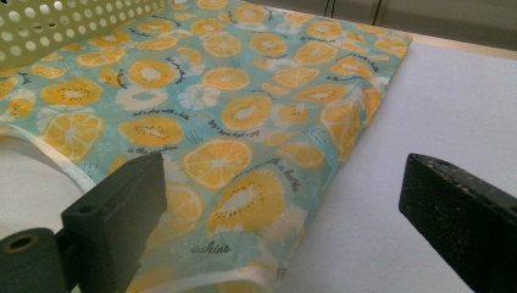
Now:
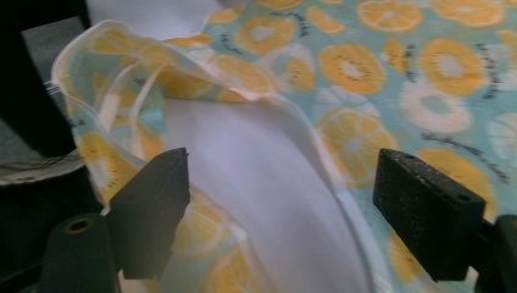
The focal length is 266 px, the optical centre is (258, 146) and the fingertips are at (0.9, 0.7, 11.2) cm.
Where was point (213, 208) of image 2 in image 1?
out of view
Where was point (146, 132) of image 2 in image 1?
out of view
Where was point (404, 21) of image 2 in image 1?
[114, 57]
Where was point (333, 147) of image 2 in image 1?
[58, 143]
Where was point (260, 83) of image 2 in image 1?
out of view
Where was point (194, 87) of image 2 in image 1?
out of view
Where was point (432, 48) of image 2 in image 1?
[136, 67]
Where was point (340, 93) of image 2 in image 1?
[59, 107]
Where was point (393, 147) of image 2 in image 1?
[100, 123]
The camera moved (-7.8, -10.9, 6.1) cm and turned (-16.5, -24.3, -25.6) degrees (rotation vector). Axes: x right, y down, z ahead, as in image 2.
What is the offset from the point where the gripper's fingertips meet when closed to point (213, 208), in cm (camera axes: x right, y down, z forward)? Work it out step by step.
Match in image 1: out of view, so can't triangulate
Depth by eye ≈ 14.8 cm
Right of the camera = (x - centre x) · depth / focal length = (213 - 258) · 14.8 / 266 = -2.5 cm
Down from the camera = (y - centre y) · depth / focal length = (208 - 146) · 14.8 / 266 = 3.4 cm
From the fingertips = (right, down, depth) - fingertips = (-2.5, 3.4, 14.8) - (0.9, 0.7, 11.2) = (-3.4, 2.7, 3.6) cm
Would the fingertips close on that exact spot? no
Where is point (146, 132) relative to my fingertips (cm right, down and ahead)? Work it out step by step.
Match in image 1: out of view, so can't triangulate
Depth by eye ≈ 16.2 cm
Right of the camera = (x - centre x) · depth / focal length = (146 - 258) · 16.2 / 266 = -6.8 cm
Down from the camera = (y - centre y) · depth / focal length = (132 - 146) · 16.2 / 266 = -0.9 cm
From the fingertips = (right, down, depth) - fingertips = (-6.8, -0.9, 16.2) - (0.9, 0.7, 11.2) = (-7.7, -1.6, 5.0) cm
Would the fingertips close on that exact spot? no
